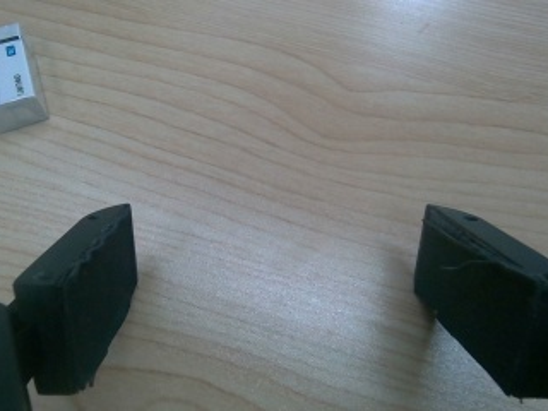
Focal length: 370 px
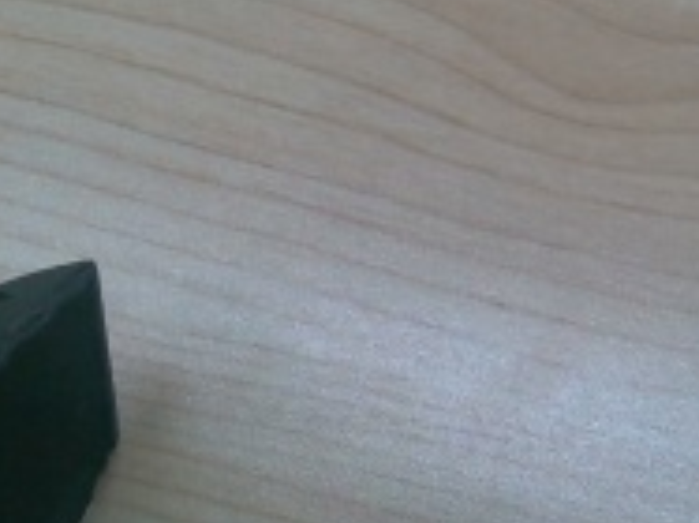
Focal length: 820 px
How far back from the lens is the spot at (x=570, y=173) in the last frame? 11.2 centimeters.
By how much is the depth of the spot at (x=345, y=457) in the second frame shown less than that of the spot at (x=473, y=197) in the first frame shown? 2.4 centimeters.
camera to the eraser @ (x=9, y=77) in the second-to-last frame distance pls 11.9 centimeters.
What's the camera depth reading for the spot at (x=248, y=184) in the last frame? 11.6 centimeters.
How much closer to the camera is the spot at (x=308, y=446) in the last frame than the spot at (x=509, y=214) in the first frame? 2.1 centimeters.
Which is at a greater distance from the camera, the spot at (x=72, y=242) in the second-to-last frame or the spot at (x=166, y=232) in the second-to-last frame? The spot at (x=166, y=232) in the second-to-last frame.
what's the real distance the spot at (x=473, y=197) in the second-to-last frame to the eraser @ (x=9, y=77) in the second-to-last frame 15.8 centimeters.
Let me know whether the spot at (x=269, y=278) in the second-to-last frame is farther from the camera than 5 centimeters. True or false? True.
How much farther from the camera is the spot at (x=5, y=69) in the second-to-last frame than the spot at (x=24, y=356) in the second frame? 4.9 centimeters.
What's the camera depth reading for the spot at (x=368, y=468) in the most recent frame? 9.7 centimeters.
